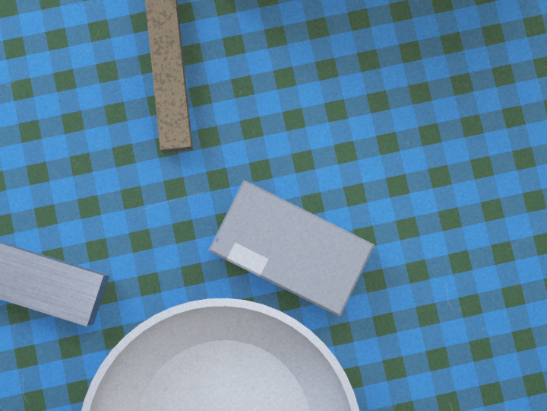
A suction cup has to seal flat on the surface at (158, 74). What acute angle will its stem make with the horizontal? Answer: approximately 90°
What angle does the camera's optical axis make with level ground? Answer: approximately 85°
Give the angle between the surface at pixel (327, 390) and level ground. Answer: approximately 43°
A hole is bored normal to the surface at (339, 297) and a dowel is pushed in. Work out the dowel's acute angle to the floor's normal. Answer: approximately 0°
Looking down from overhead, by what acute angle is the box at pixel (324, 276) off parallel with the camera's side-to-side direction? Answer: approximately 26°
